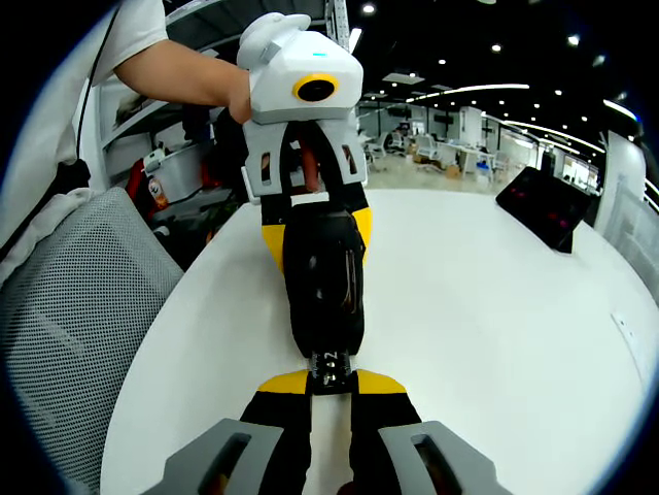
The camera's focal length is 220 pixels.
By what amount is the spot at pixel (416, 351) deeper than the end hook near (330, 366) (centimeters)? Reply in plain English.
It's 2.9cm deeper.

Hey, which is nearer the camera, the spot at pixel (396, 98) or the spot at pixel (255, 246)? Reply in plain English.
I'd say the spot at pixel (255, 246).

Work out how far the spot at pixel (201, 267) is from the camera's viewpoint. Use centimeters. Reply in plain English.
Close to 25.9cm.

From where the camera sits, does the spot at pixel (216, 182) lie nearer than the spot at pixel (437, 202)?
no

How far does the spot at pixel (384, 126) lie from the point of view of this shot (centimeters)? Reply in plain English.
Maybe 476.8cm.

